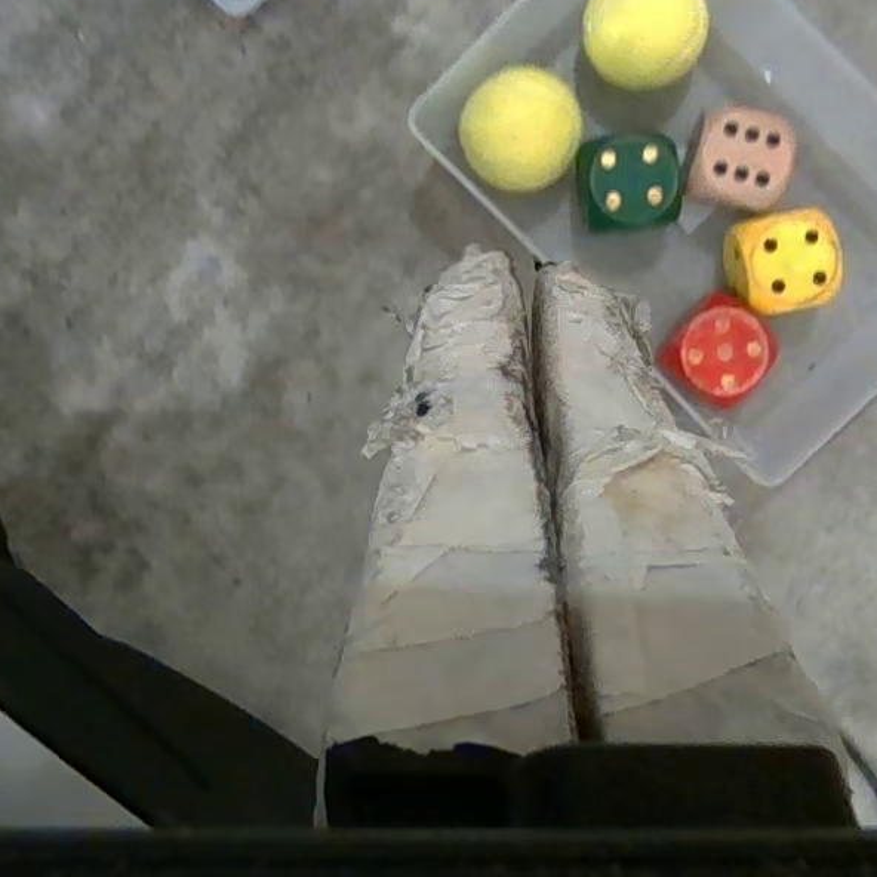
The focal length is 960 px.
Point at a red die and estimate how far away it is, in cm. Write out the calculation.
Position in the image: (720, 348)
Opposite edges: (689, 392), (752, 313)
Span in pixels = √((752 − 689)² + (392 − 313)²) = 101 px
Real span ≈ 5.2 cm
Distance from the camera = focal length × real span / span in pixels = 960 × 5.2 / 101 = 49.4 cm
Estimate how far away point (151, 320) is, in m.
0.564
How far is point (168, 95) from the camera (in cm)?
55.8
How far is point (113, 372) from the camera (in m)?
0.567
